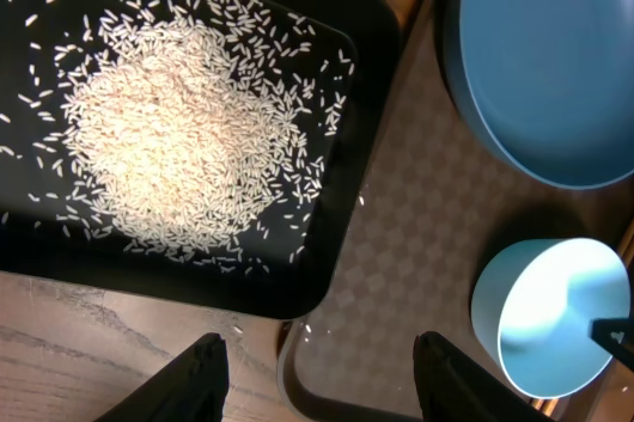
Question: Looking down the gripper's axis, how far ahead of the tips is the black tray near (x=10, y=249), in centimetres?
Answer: Approx. 10.4 cm

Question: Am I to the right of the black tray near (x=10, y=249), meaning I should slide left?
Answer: Yes

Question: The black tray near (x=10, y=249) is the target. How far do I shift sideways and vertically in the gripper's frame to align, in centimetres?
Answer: Left: 16.3 cm, then down: 3.4 cm

